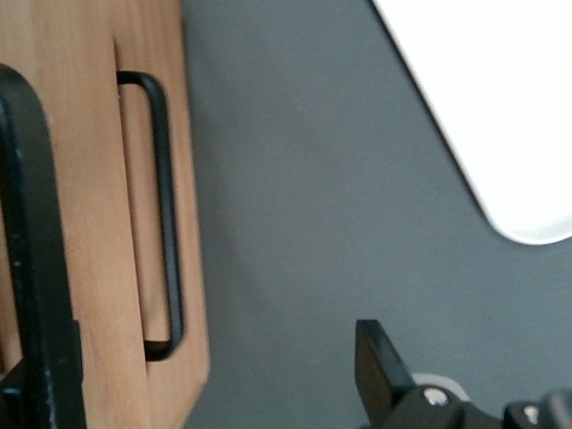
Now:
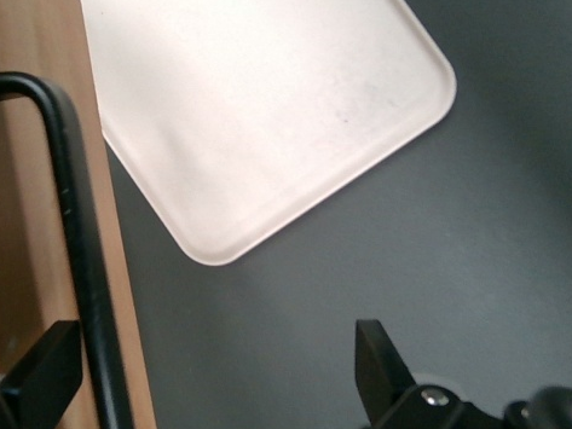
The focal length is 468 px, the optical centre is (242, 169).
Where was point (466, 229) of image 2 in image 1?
out of view
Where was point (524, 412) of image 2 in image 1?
on the gripper
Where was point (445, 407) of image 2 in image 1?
on the gripper
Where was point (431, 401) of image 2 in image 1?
on the gripper
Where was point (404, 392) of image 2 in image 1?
on the gripper
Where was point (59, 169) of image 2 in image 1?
moved
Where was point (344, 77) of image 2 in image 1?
out of view
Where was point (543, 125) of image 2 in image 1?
out of view
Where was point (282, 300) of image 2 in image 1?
out of view
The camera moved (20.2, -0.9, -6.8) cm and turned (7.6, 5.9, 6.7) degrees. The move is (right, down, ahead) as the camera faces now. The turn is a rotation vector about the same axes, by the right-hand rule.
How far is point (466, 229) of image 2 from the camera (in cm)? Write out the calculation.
In image 1: out of view, so can't triangulate
Depth ≈ 38.7 cm
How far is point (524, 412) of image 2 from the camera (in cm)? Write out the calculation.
In image 1: it moves with the camera, so can't triangulate
Depth ≈ 9.0 cm
